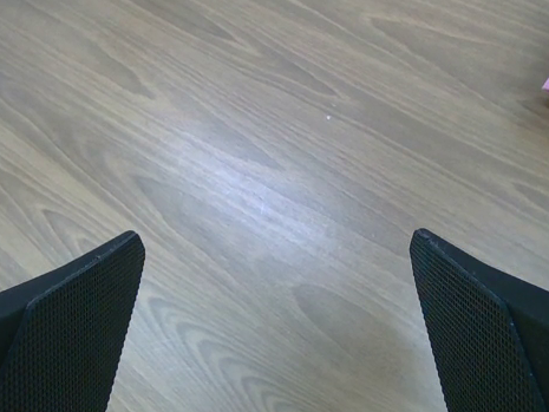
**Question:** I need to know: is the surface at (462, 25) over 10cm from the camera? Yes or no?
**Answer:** yes

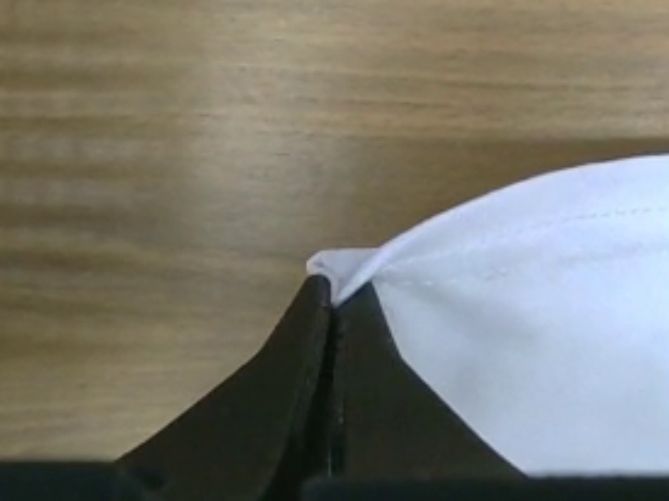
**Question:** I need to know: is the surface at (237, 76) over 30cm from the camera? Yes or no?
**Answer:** no

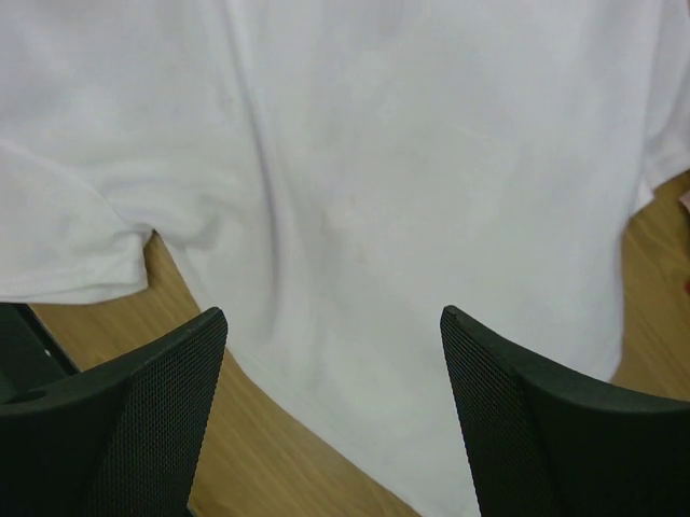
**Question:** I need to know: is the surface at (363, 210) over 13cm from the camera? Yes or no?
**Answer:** yes

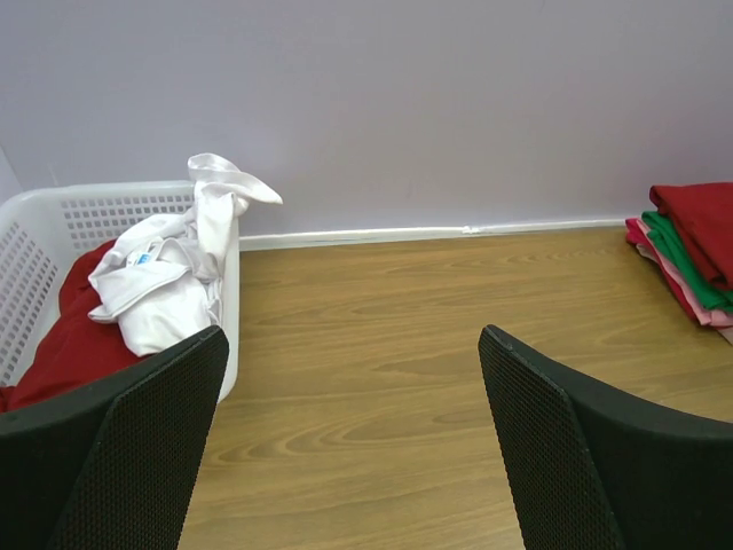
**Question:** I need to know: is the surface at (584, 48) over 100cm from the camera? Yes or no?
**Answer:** no

